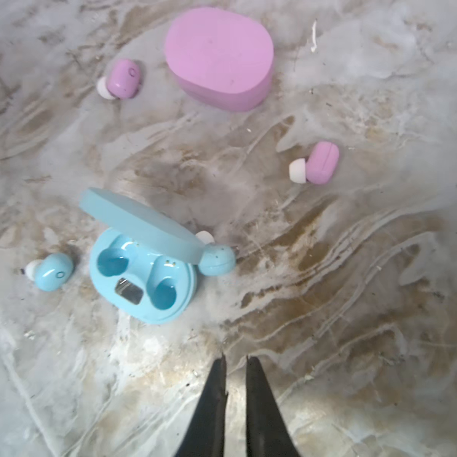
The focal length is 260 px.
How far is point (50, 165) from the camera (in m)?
0.165
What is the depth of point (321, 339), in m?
0.136
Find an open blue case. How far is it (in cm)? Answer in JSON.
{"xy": [137, 285], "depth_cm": 13.1}
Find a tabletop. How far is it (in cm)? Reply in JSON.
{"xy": [430, 316], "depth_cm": 13.1}
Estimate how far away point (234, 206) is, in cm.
14.8
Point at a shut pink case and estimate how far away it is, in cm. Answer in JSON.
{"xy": [219, 55], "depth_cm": 13.0}
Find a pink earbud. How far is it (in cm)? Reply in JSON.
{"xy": [123, 77], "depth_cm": 15.0}
